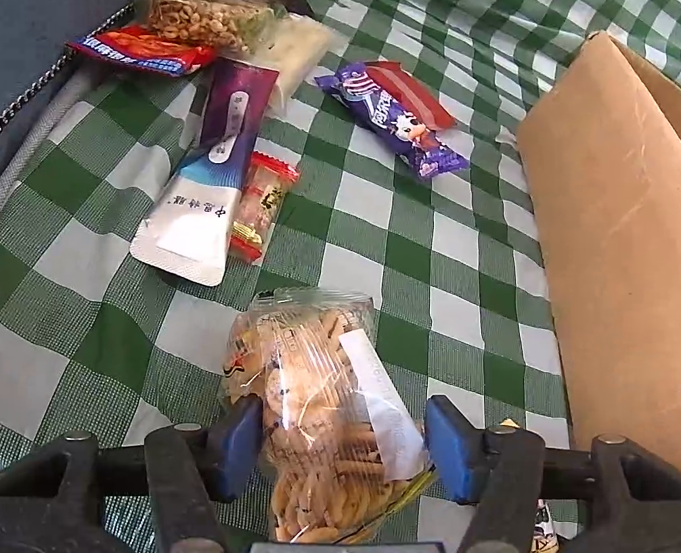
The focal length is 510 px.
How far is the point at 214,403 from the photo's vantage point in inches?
7.19

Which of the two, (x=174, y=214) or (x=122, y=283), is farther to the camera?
(x=174, y=214)

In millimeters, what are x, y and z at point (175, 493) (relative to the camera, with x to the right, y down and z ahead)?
(-27, 35, 74)

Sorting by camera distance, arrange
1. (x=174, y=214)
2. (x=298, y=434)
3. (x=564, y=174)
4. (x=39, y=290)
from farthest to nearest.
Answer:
1. (x=564, y=174)
2. (x=174, y=214)
3. (x=39, y=290)
4. (x=298, y=434)

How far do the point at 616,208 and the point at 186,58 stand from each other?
0.265 meters

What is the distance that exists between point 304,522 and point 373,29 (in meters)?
0.424

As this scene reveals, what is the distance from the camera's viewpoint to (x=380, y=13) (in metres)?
0.483

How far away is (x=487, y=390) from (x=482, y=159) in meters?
0.210

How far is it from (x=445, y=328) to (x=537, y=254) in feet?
0.409

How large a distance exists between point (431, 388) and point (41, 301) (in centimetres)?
17.5

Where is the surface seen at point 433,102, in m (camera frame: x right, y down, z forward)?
(0.075, -0.142, 0.388)

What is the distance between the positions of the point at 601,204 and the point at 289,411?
248 millimetres

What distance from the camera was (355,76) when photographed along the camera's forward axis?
1.123 ft

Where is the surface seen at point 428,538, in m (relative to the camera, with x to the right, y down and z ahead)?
(0.036, 0.108, 0.186)

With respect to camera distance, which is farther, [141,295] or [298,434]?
[141,295]

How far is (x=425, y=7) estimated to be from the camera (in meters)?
0.552

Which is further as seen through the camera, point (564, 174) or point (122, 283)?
point (564, 174)

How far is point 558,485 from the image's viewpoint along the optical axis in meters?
0.088

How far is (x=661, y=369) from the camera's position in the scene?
0.207m

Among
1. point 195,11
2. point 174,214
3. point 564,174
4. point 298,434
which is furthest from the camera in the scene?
point 564,174

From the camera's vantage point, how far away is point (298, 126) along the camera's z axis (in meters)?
0.310

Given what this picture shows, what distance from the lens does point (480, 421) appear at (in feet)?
0.764

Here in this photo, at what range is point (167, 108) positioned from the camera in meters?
0.249
